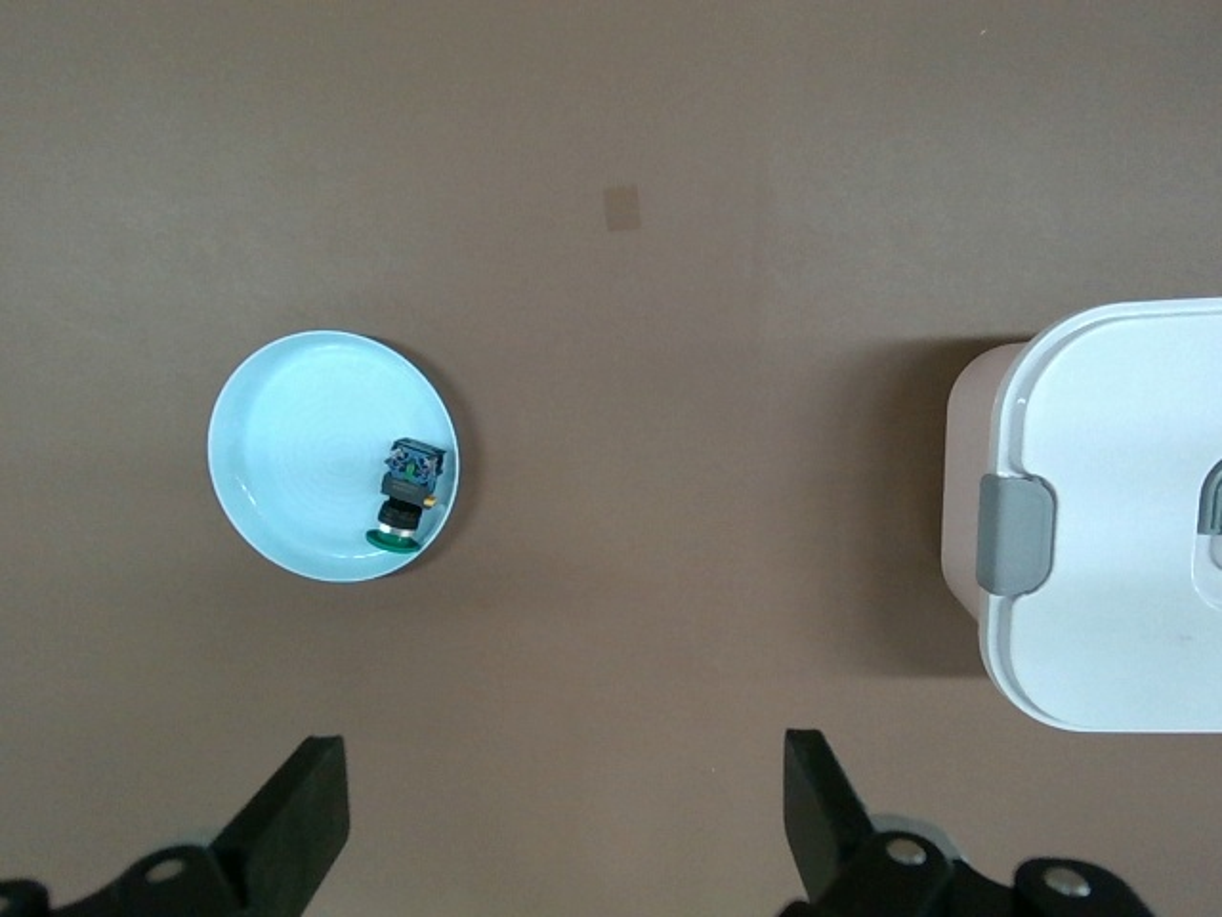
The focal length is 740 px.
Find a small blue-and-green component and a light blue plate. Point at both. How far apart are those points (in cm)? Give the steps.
Small blue-and-green component: pixel (407, 495), depth ~ 52.6 cm
Light blue plate: pixel (287, 461), depth ~ 55.4 cm
Gap across the image ~ 10.2 cm
Depth gap = 55.4 - 52.6 = 2.8 cm
Straight-line distance = sqrt(gap across the image**2 + depth gap**2) = sqrt(10.2**2 + 2.8**2) = 10.6 cm
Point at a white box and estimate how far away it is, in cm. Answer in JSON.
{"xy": [1125, 518], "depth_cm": 38.8}
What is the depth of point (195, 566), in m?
0.57
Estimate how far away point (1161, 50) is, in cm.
48.6
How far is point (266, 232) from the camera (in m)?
0.53
